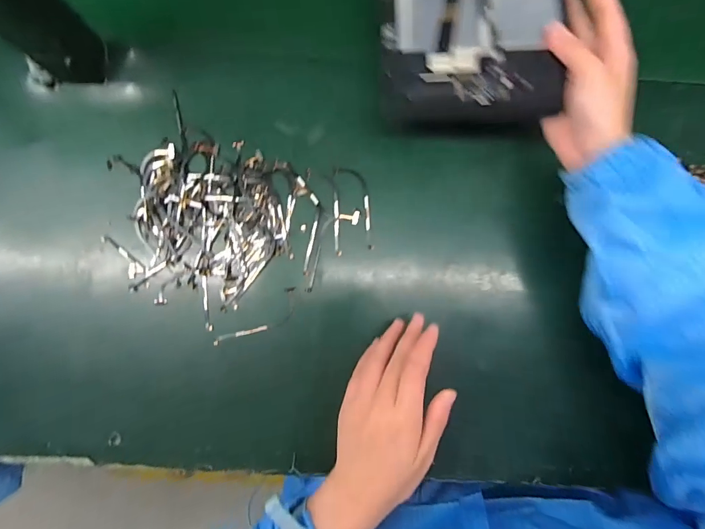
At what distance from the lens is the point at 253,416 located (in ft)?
1.19

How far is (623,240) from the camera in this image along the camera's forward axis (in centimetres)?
29.5

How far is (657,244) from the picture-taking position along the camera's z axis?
28.3 cm

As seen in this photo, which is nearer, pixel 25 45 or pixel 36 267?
pixel 25 45

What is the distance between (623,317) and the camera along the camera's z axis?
0.31 metres

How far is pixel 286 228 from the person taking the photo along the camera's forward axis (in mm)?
378

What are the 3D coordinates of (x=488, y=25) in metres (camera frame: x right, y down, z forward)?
(0.110, -0.194, 0.320)

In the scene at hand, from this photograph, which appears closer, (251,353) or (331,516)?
(331,516)

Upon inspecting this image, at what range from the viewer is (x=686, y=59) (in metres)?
0.97

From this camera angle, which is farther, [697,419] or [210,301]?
[210,301]

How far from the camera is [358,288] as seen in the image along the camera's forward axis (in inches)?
14.76

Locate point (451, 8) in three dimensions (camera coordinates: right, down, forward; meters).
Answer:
(0.082, -0.214, 0.331)

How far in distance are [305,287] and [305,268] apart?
0.057 feet

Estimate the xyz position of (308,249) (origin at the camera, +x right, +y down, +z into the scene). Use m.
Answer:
(-0.042, -0.014, 0.378)

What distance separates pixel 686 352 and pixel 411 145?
0.27 metres

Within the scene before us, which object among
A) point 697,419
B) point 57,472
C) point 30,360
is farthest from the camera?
point 57,472

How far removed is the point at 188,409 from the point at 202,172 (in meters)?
0.22

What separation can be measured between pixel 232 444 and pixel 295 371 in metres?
0.09

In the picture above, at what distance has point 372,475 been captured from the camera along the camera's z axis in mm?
296

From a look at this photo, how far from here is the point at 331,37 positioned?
385mm

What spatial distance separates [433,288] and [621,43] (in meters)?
0.24

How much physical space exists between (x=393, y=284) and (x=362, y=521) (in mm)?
193

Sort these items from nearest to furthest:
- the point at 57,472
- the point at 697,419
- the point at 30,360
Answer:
the point at 697,419, the point at 30,360, the point at 57,472
